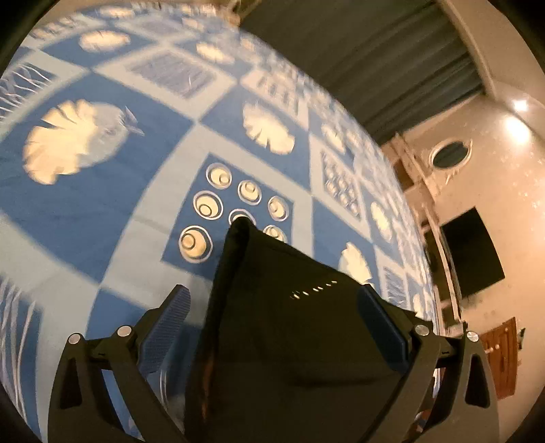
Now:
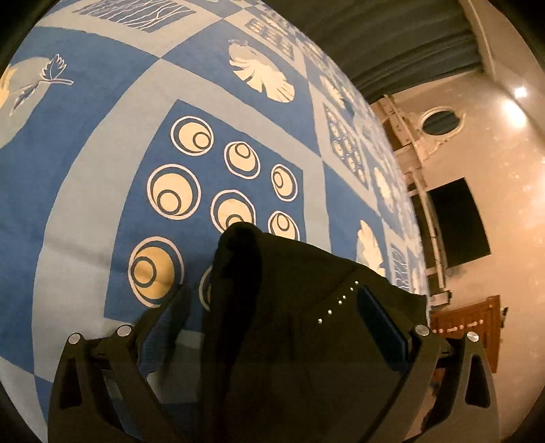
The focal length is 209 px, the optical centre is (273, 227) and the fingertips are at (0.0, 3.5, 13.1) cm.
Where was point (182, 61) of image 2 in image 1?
[211, 123]
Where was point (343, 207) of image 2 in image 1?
[329, 230]
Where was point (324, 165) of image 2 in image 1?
[313, 200]
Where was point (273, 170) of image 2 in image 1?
[270, 200]
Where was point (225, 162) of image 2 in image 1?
[238, 193]
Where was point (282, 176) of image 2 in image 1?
[277, 204]
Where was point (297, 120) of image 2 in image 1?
[294, 166]
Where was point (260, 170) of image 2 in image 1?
[261, 199]
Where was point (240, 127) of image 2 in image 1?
[249, 171]
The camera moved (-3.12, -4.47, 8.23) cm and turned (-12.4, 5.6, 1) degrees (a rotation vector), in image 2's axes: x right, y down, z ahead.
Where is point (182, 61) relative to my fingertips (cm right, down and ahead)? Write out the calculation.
In image 1: (211, 123)
Lens distortion: too large to triangulate
Estimated depth ≈ 13.7 cm
Right of the camera ≈ -8.7 cm
Down from the camera ≈ -15.8 cm
Offset = (right, down, depth) - fingertips = (-8.7, -15.8, 13.7) - (0.0, 3.5, 13.1) = (-8.7, -19.3, 0.6) cm
Between the fingers? no
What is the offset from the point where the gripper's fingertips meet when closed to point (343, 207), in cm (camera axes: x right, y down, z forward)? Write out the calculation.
In image 1: (329, 230)
Lens distortion: small
With the camera's turn undone = (329, 230) rotated by (12.4, -5.6, -1) degrees = (308, 184)
Shift in x = 308 - 343 = -35 px
Pixels from centre = 308 - 273 = 35 px
Depth = (focal length · move right - pixels from centre · move ahead) / shift = (209 · (-3.12) - 35 · 8.23) / (-35) = (-652.08 - 288.05) / (-35) = -940.13 / (-35) = 26.9 cm
Right of the camera ≈ 9.4 cm
Down from the camera ≈ -2.7 cm
Offset = (right, down, depth) - fingertips = (9.4, -2.7, 26.9) - (0.0, 3.5, 13.1) = (9.4, -6.2, 13.8) cm
Between the fingers? no
